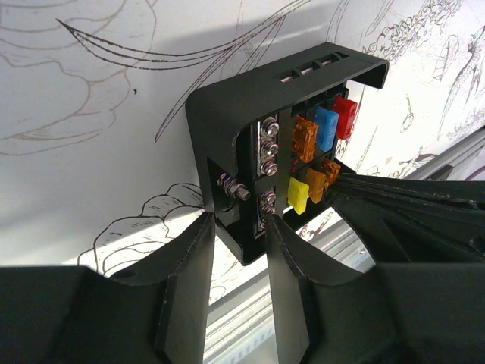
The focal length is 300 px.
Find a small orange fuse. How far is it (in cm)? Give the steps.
Position in the image: (305, 129)
Opposite edges: (301, 159), (307, 119)
Size in the image = sqrt((307 - 301)^2 + (159 - 119)^2) = 40 px
Real size ≈ 1.8 cm
Distance from the camera = focal length * real size / size in the image = 300 * 1.8 / 40 = 13.5 cm
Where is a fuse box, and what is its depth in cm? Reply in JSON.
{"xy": [267, 125], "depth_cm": 11.2}
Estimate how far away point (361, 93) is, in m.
0.196
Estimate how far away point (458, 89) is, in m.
0.318
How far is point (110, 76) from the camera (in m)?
0.093
